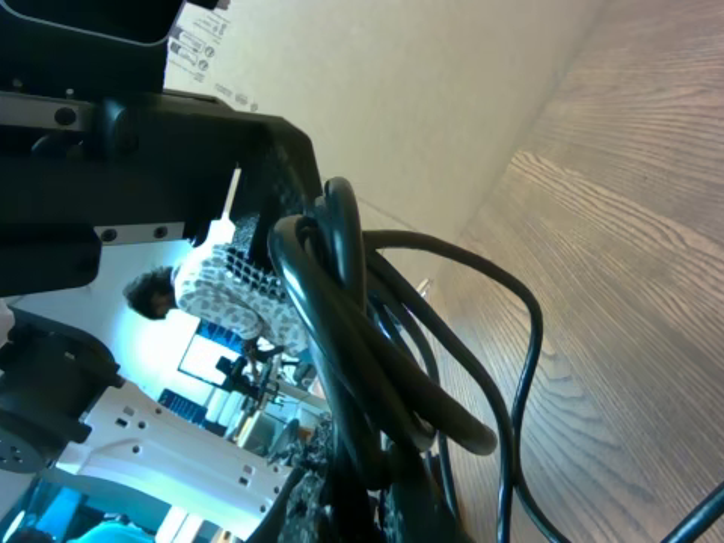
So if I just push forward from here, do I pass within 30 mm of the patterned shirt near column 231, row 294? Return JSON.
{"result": false}
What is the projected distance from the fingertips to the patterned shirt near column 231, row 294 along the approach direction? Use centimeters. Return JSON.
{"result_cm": 10.6}
